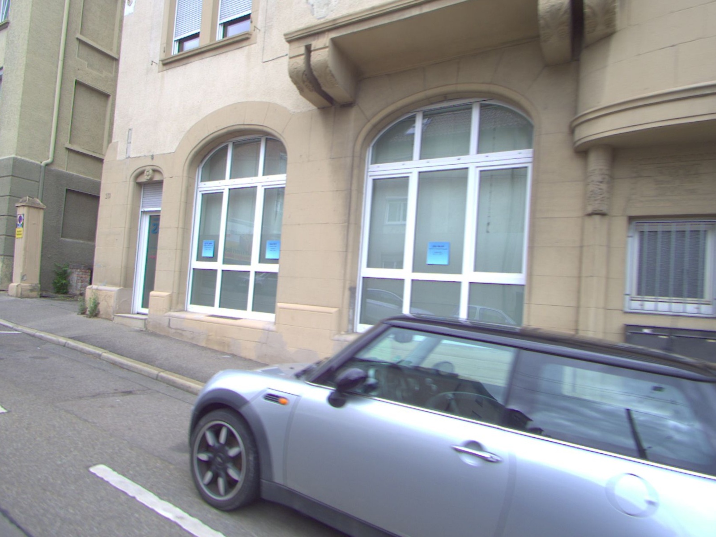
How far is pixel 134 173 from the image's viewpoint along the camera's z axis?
915cm

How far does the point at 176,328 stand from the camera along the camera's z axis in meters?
7.96

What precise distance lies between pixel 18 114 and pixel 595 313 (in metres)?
14.7

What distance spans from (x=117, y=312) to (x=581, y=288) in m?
8.49

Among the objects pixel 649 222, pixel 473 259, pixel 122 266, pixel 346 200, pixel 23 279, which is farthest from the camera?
pixel 23 279

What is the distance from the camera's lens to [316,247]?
6730mm

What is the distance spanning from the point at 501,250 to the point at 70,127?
1343 cm

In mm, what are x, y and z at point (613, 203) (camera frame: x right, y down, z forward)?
(2743, -672, 4856)

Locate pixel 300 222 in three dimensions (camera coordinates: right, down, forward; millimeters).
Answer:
(-910, -692, 6892)

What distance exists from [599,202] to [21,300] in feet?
41.8

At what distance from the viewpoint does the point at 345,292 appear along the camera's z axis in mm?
6434

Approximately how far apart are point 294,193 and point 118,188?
15.8ft

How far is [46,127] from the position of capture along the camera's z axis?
1254 centimetres

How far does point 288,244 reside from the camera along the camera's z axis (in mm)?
6981

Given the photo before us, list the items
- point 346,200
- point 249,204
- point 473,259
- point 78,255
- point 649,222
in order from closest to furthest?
point 649,222 → point 473,259 → point 346,200 → point 249,204 → point 78,255

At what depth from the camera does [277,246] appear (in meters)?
7.54

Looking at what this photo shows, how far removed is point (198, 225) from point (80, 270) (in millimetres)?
6605

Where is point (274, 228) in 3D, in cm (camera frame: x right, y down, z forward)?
(-151, -70, 791)

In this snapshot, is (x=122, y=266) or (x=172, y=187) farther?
(x=122, y=266)

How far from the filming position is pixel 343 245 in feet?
21.3

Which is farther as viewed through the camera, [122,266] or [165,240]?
[122,266]

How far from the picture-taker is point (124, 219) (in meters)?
9.17

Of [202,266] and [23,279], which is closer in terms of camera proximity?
[202,266]
